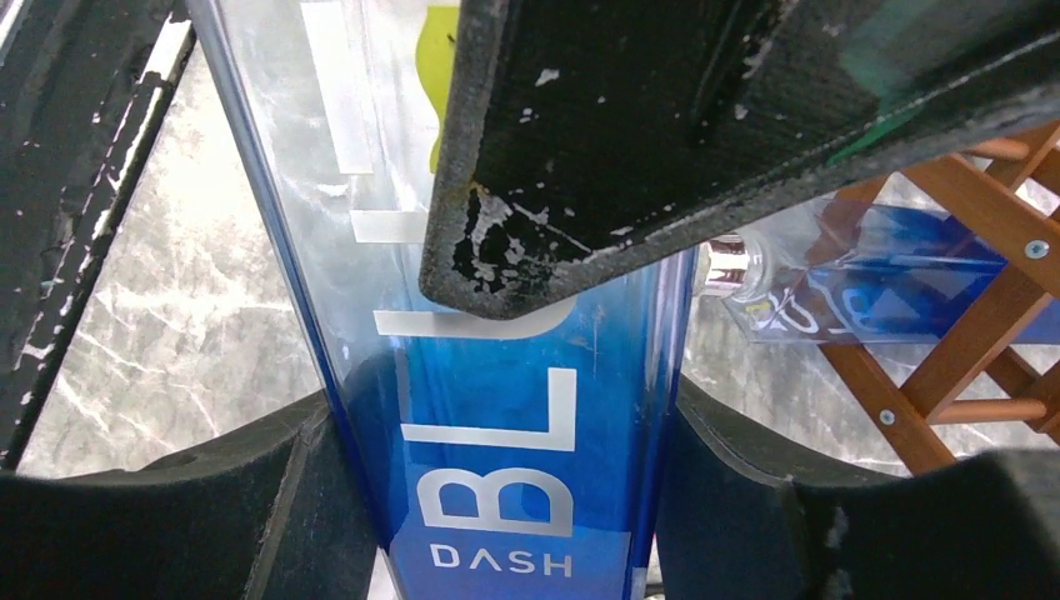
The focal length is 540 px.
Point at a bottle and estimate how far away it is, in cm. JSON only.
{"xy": [844, 271], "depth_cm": 25.9}
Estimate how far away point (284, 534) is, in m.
0.078
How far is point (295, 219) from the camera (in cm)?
7.3
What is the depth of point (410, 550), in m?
0.110
